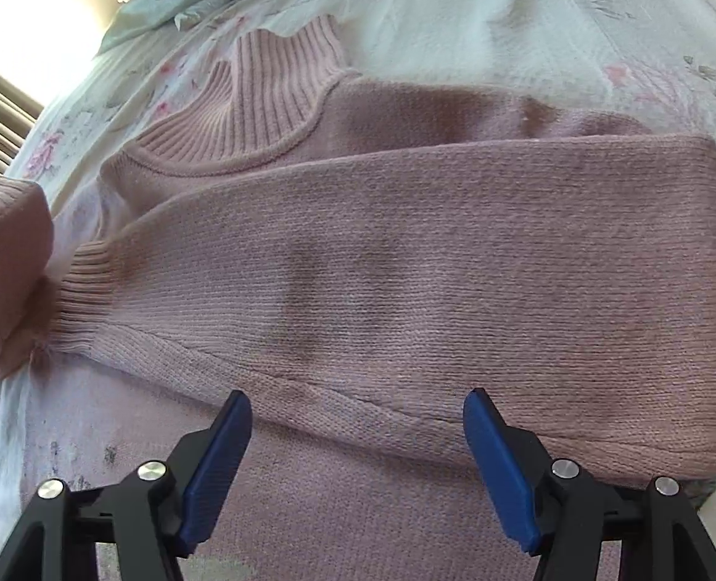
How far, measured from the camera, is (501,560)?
0.113 meters

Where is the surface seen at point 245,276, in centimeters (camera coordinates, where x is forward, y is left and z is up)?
(18.7, 5.7, 0.7)

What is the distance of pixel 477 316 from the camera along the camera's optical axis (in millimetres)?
146

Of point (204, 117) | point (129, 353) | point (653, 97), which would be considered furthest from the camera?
point (204, 117)

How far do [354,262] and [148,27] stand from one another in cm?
64.0

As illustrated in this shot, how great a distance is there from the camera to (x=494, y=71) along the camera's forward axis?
0.178 meters

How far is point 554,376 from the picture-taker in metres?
0.131

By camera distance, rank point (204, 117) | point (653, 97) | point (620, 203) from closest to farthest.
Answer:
point (620, 203)
point (653, 97)
point (204, 117)

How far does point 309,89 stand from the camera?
0.201 metres

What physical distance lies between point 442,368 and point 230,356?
10.3cm

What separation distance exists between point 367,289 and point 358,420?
0.056m

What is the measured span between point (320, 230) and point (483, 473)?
0.126 meters

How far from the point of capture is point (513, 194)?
14.4cm

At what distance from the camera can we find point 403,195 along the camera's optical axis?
0.164 m

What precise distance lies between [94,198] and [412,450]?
322 millimetres

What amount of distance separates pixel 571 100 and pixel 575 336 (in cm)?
12.3

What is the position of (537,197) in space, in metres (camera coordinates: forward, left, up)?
(0.139, -0.073, 0.038)

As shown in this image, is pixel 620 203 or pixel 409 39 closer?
pixel 620 203

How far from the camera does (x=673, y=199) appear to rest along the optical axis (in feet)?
0.369

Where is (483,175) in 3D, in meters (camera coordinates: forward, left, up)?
(0.150, -0.053, 0.049)

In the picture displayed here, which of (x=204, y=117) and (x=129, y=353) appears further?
(x=204, y=117)

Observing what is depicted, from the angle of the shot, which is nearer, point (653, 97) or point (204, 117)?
point (653, 97)

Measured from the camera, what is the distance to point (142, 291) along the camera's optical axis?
219 mm
